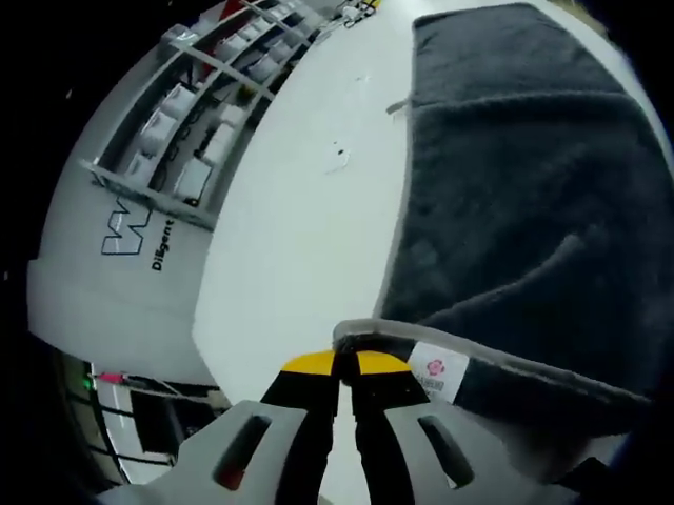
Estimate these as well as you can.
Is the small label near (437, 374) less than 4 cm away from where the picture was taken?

no

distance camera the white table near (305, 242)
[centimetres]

30 cm

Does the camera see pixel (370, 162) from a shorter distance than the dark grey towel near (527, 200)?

no

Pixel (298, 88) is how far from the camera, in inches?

25 in

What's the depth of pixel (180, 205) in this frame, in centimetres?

139 cm

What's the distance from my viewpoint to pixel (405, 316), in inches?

7 in

